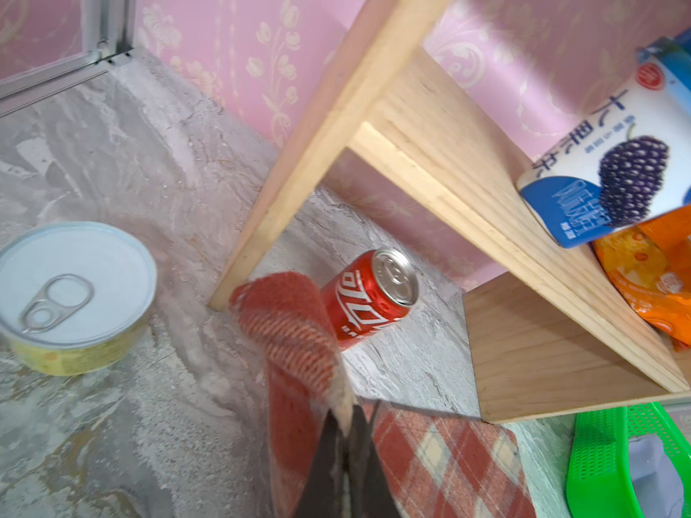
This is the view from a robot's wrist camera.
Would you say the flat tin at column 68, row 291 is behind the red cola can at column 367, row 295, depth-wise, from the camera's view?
no
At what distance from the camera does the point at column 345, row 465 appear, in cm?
The distance between the lens and the point at column 345, row 465 is 7.3 centimetres.
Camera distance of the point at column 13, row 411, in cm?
In this image, the depth of the point at column 13, row 411 is roughly 17.4 centimetres.
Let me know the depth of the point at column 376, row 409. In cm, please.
The point at column 376, row 409 is at a depth of 30.6 centimetres.
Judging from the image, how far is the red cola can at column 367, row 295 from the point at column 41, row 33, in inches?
The distance separating the red cola can at column 367, row 295 and the point at column 41, row 33 is roughly 16.6 inches.
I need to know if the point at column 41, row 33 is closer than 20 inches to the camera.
yes
